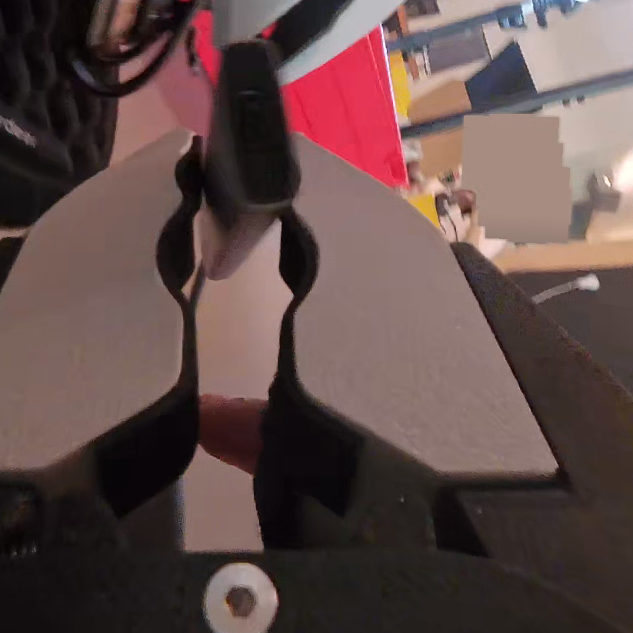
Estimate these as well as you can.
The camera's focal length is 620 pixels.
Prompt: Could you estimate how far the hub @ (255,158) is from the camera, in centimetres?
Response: 8.0

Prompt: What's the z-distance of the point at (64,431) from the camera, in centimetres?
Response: 6.9

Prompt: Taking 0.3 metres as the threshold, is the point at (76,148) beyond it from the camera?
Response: Nope

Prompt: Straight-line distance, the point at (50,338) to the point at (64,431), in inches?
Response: 0.5

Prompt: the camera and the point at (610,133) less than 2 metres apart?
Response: Nope

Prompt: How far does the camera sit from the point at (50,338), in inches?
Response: 3.0

